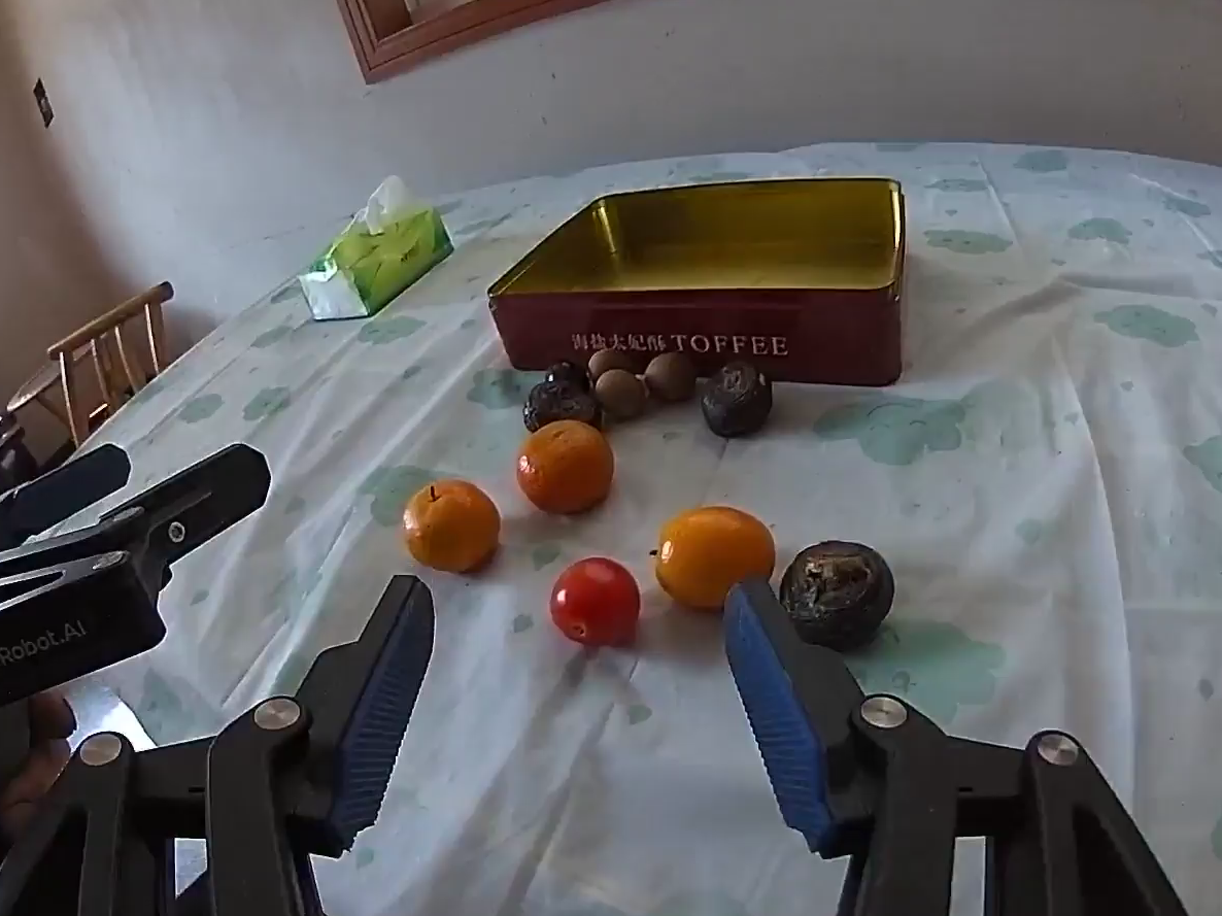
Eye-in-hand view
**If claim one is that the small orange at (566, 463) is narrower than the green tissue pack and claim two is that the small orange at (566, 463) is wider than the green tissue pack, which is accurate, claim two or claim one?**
Claim one.

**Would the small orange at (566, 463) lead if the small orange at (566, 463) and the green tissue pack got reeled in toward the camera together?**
Yes.

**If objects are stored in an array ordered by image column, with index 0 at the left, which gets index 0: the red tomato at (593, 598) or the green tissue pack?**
The green tissue pack.

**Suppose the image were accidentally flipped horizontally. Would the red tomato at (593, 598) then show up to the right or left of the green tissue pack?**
Left.

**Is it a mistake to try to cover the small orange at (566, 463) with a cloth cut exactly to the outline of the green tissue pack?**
No.

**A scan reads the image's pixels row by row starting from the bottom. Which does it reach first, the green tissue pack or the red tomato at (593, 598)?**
The red tomato.

